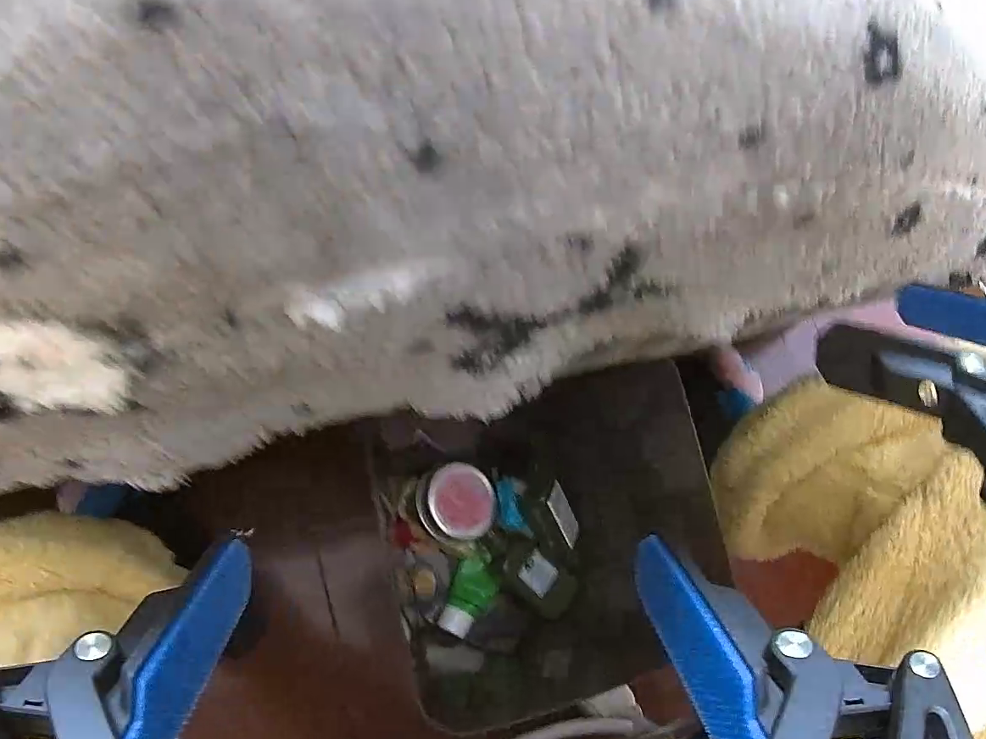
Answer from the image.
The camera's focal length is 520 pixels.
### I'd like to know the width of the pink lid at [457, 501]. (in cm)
6.1 cm or so.

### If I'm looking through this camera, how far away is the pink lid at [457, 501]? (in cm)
Roughly 42.9 cm.

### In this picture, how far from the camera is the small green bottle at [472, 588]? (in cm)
Roughly 43.5 cm from the viewpoint.

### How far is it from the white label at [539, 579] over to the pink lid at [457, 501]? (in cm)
It's about 10.4 cm.

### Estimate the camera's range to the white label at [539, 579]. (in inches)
It's roughly 17.2 in from the lens.

